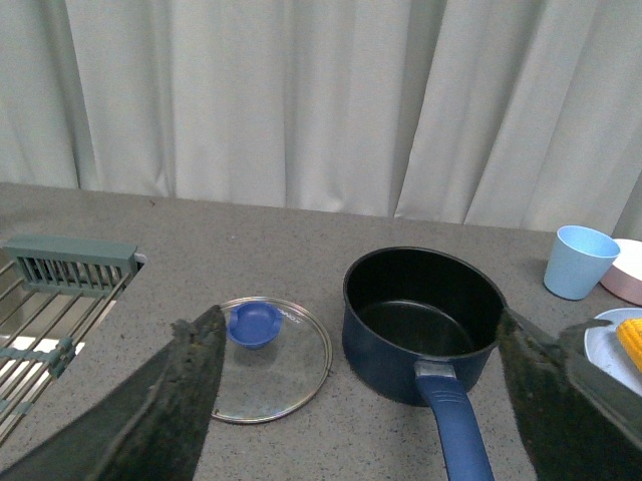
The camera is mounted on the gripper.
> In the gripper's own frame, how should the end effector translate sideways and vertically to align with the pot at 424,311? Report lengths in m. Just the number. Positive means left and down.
-0.123, 0.257
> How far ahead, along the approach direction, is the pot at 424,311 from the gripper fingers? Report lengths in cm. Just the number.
31.9
